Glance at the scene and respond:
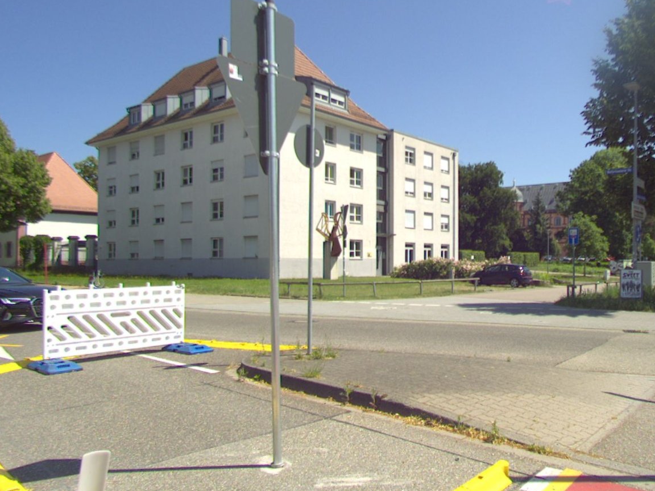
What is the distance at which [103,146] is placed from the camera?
5331cm

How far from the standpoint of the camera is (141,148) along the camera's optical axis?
49.1m

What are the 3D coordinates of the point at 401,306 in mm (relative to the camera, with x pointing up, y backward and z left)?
(-1992, -18962, -2507)

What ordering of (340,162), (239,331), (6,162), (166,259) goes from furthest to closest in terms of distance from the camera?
(166,259), (340,162), (6,162), (239,331)

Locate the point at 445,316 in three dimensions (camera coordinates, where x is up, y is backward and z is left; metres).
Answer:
(-1.90, -15.36, -3.27)

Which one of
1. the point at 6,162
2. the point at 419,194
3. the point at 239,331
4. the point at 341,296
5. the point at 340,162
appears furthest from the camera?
the point at 419,194

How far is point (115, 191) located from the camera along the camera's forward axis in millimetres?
51500

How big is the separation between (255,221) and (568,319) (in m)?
27.5

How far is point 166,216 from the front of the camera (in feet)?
152

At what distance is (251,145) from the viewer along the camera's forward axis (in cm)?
3941

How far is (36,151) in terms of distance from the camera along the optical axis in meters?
38.3

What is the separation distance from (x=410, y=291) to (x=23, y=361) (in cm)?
1904

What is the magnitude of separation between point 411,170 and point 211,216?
17.3 meters

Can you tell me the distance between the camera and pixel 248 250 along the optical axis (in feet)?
130

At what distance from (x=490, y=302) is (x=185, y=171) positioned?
101 ft

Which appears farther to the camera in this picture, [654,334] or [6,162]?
[6,162]

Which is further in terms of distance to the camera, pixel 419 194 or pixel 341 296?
pixel 419 194

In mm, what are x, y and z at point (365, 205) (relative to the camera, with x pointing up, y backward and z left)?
(3037, -44105, -3027)

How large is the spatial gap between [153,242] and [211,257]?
7.66 meters

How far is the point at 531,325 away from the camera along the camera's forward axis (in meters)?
13.1

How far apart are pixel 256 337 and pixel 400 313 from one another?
6.18 metres

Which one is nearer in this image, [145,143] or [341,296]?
[341,296]

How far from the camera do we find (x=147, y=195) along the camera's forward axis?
48201mm
